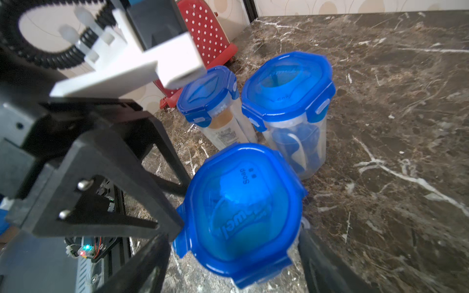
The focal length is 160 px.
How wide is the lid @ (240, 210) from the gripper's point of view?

Approx. 84 mm

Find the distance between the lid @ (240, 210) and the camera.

Approx. 110 mm

